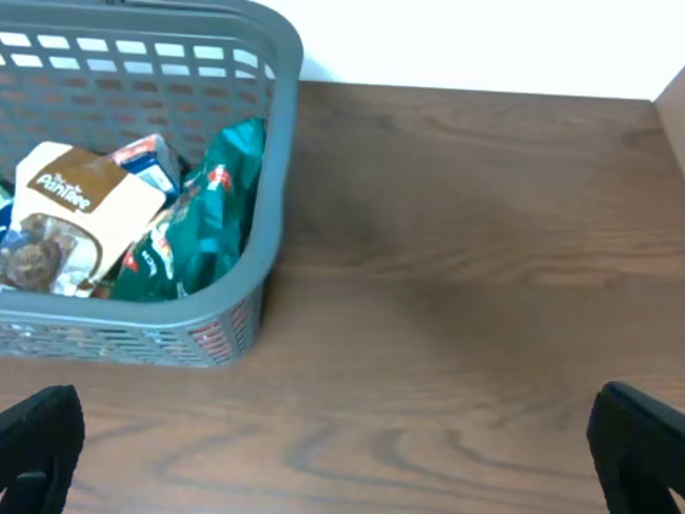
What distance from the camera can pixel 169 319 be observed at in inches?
11.07

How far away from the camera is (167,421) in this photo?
485mm

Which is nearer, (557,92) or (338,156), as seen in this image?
(338,156)

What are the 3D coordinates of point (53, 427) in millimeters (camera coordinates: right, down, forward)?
(-47, 28, 74)

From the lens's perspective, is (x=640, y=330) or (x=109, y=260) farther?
(x=640, y=330)

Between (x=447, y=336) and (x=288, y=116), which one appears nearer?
(x=288, y=116)

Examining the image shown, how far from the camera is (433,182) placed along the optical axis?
662 millimetres

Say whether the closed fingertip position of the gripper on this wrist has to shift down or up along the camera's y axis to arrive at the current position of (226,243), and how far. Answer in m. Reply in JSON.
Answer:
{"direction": "up", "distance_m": 0.045}

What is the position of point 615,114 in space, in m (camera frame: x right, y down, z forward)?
(0.444, -0.231, 0.747)

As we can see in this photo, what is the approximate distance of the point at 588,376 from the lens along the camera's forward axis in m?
0.537

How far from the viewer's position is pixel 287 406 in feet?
1.639

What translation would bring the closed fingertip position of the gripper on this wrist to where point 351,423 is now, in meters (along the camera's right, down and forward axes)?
(0.010, 0.143, 0.401)

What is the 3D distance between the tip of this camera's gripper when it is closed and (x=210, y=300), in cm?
20.7

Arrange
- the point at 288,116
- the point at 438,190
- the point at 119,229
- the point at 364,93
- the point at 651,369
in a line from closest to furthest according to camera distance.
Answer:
the point at 288,116 → the point at 119,229 → the point at 651,369 → the point at 438,190 → the point at 364,93

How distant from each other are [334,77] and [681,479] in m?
0.750

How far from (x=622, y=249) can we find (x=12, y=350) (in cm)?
74.4

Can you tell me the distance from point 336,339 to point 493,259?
0.766 ft

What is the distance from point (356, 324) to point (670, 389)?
14.66 inches

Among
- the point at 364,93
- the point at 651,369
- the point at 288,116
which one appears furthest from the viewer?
the point at 364,93

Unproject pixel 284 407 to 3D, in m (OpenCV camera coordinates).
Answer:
(-0.062, 0.162, 0.499)

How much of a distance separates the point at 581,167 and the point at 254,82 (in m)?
0.507

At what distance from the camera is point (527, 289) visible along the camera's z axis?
23.12 inches

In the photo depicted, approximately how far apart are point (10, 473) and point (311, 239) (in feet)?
1.780

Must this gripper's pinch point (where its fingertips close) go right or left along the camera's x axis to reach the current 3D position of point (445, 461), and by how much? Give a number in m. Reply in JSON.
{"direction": "right", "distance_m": 0.108}

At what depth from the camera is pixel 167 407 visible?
0.492 meters

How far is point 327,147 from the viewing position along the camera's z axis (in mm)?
683

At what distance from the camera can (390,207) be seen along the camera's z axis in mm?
636
